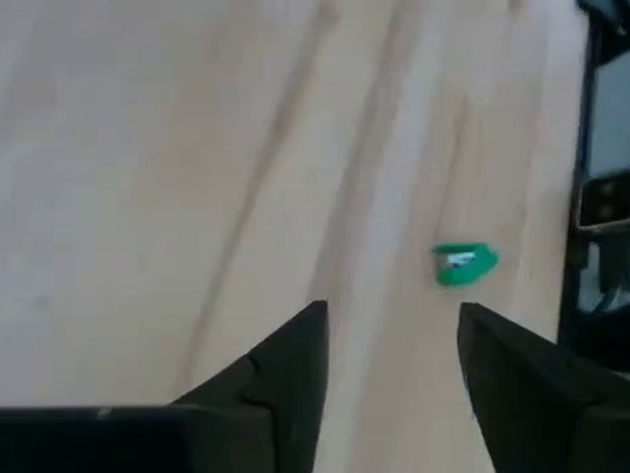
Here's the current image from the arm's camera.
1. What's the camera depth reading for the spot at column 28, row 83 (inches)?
8.1 inches.
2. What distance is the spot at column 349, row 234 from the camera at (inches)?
9.9 inches.
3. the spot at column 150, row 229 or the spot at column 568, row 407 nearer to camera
The spot at column 568, row 407.
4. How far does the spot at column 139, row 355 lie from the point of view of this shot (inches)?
7.8 inches.
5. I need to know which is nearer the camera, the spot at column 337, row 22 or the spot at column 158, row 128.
The spot at column 158, row 128.
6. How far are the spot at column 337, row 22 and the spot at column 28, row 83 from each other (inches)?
7.0 inches.
